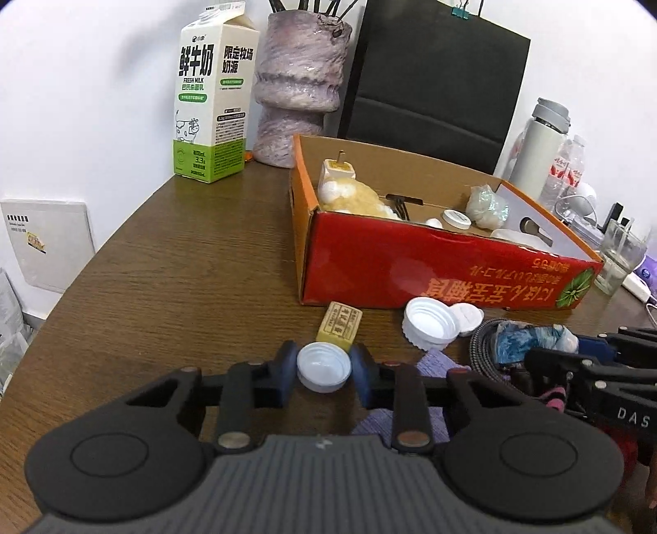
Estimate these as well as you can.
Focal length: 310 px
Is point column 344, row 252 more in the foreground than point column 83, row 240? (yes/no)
Yes
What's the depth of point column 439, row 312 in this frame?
20.2 cm
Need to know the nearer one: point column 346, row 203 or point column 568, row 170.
Point column 346, row 203
